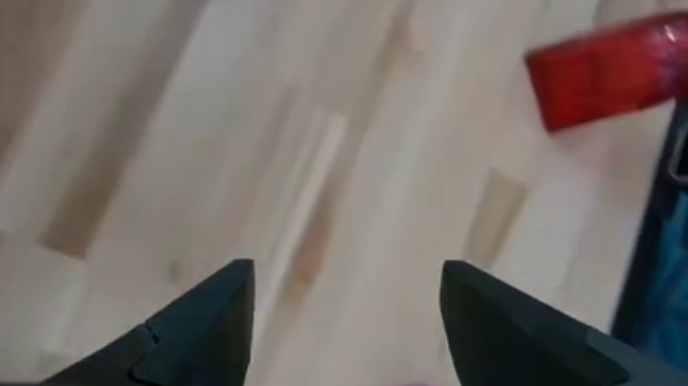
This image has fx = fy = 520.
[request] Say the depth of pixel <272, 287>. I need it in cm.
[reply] Approximately 25.1 cm.
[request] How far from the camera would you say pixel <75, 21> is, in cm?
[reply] Estimated at 21.3 cm.
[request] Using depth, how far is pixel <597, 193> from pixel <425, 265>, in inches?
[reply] Roughly 5.6 in.
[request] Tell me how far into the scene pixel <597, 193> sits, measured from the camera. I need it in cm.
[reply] About 35.1 cm from the camera.
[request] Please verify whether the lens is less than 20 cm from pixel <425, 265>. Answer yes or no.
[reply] No
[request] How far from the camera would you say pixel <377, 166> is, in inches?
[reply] Estimated at 11.0 in.
